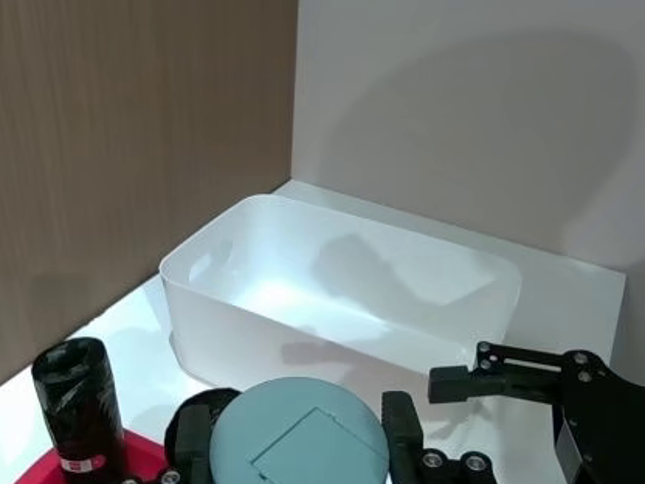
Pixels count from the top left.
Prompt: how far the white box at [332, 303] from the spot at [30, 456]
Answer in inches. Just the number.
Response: 13.6

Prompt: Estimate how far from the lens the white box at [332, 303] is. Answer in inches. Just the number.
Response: 27.6

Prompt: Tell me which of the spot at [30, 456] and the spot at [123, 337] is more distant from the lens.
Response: spot at [123, 337]

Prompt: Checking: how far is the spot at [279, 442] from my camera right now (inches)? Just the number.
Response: 6.8

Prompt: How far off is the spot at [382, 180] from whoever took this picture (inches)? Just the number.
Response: 35.8

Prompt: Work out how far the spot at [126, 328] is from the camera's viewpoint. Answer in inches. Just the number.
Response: 25.6

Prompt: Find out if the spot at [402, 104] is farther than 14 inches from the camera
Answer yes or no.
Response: Yes.

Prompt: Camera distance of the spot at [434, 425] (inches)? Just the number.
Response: 18.7

